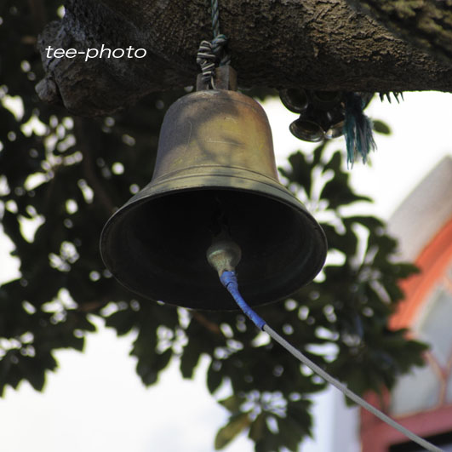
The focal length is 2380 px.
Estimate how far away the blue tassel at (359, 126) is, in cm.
619.9
